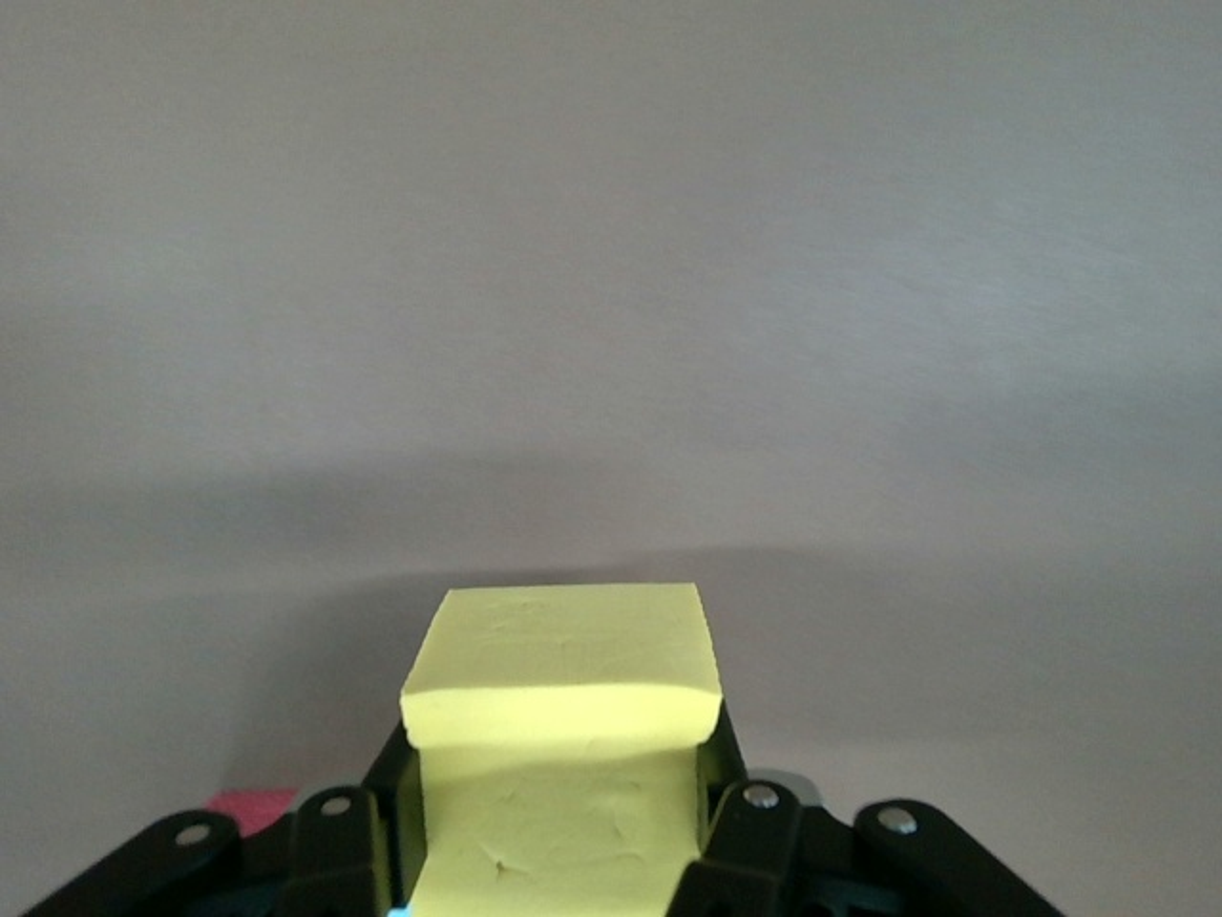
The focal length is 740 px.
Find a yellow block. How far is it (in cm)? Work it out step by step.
Pixel: (562, 705)
Opposite edges: (421, 750), (694, 750)
Span in the image = 694 - 421 = 273 px
Actual span ≈ 5.0 cm
Depth = focal length * actual span / span in the image = 740 * 5.0 / 273 = 13.6 cm
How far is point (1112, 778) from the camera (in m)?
0.254
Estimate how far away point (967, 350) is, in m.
0.245
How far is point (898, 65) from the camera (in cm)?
23.9
